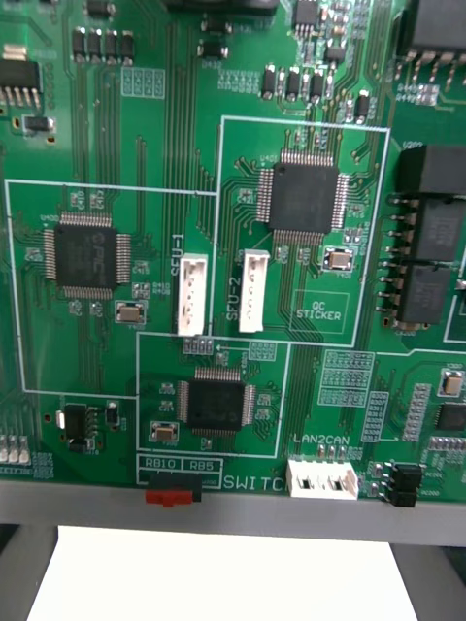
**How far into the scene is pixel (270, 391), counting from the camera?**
About 68 mm.

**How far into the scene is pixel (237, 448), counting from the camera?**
About 72 mm.

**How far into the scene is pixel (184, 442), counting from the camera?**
About 71 mm.

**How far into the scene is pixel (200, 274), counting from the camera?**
About 61 mm.

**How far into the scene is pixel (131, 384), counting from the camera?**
About 68 mm.

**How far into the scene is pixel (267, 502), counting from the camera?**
About 76 mm.

